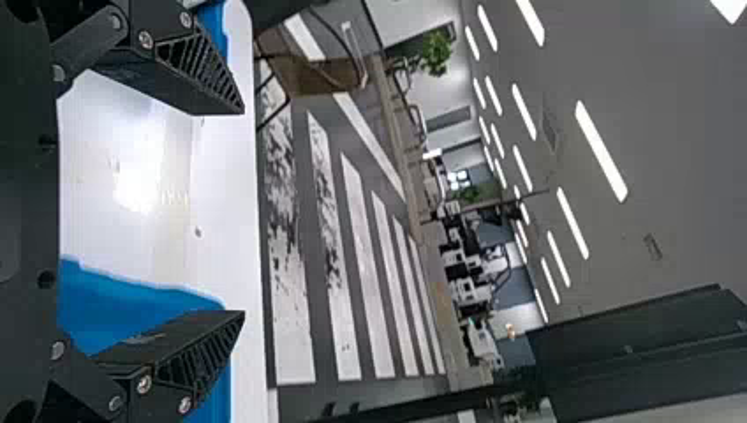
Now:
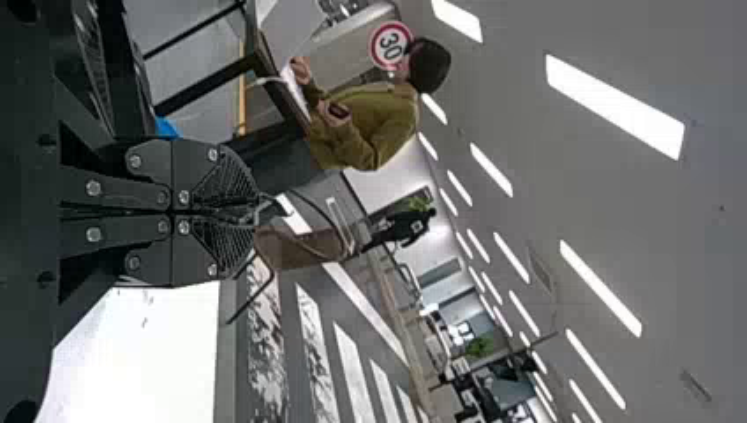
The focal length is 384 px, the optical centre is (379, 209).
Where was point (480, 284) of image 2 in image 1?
[486, 135]
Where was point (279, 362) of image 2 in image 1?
[291, 180]
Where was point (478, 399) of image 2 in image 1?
[462, 236]
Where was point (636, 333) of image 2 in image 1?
[620, 199]
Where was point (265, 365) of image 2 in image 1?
[278, 182]
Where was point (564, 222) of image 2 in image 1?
[586, 83]
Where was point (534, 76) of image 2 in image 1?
out of view
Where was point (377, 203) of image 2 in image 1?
[396, 35]
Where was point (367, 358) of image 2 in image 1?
[368, 189]
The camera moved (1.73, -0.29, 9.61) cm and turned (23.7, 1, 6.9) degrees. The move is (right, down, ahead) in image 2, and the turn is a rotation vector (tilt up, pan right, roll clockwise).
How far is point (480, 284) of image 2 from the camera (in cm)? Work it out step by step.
Same point in image 1: (486, 135)
Lens distortion: small
Corrected for the turn = (486, 135) rotated by (-23.7, -1, -6.9) degrees = (479, 284)
Shift in x = 479 - 480 = -1 px, too small to triangulate
Estimated depth ≈ 883.9 cm
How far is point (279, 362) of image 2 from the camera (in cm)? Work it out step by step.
Same point in image 1: (291, 180)
Lens distortion: small
Corrected for the turn = (291, 180) rotated by (-23.7, -1, -6.9) degrees = (285, 356)
Shift in x = 285 - 279 = 6 px, too small to triangulate
Estimated depth ≈ 240.1 cm
